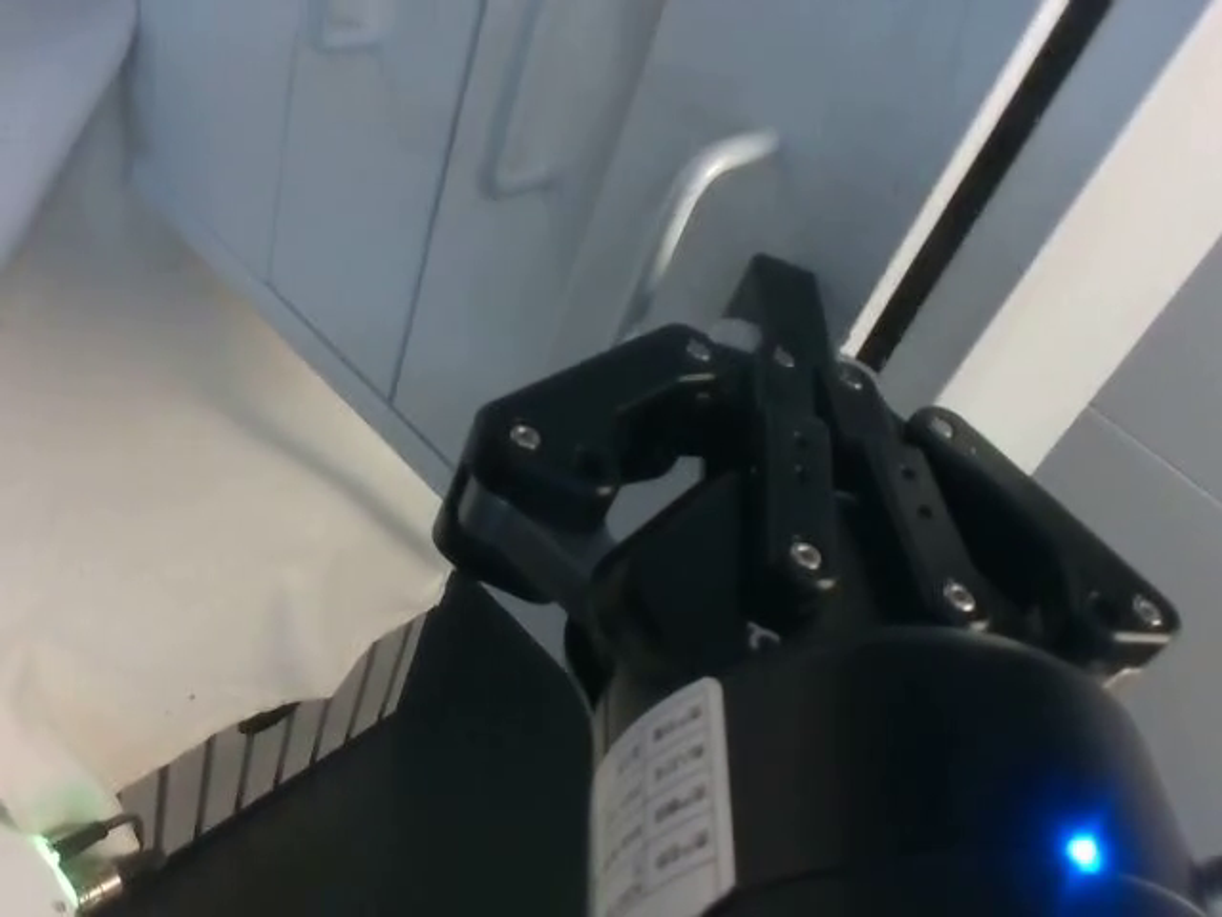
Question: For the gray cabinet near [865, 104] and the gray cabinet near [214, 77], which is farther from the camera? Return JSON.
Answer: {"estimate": "gray cabinet near [214, 77]"}

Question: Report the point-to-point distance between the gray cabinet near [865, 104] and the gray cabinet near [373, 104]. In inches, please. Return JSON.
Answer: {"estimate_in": 7.3}

